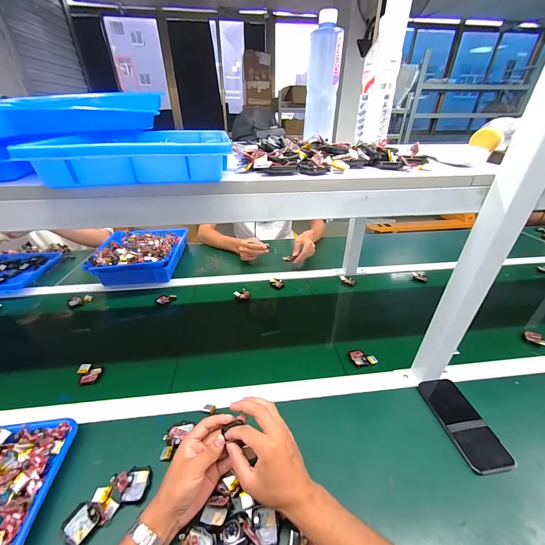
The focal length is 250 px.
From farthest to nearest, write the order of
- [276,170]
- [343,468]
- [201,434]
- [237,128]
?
[237,128] → [343,468] → [201,434] → [276,170]

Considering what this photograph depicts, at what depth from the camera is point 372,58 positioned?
0.489 m

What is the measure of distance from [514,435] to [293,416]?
402 millimetres

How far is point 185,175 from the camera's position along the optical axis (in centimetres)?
29.5

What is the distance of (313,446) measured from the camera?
449 mm

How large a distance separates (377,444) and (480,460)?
0.522ft

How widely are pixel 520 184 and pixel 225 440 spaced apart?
0.523 metres

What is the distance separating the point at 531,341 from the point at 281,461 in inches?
26.76

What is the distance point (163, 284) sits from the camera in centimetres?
85.3

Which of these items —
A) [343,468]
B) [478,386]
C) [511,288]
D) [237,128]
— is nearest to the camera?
[343,468]

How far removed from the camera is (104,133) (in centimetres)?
41.7

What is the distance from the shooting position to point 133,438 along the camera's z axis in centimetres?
44.9

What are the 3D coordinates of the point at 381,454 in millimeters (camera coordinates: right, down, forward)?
(182, 304, 424)

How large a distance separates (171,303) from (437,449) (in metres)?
0.705

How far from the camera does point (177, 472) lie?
0.335 m

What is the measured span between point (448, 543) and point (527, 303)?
5.038 ft

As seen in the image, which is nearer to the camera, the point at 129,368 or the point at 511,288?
the point at 129,368

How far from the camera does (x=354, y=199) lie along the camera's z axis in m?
0.349

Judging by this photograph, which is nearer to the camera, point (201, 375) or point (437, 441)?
point (437, 441)

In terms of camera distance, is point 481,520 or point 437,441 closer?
point 481,520

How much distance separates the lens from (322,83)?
1.608 feet

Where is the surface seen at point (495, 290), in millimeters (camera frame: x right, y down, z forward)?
(1343, 109, 1525)

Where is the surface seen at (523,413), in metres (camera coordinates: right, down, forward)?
(0.481, 0.270, 0.485)
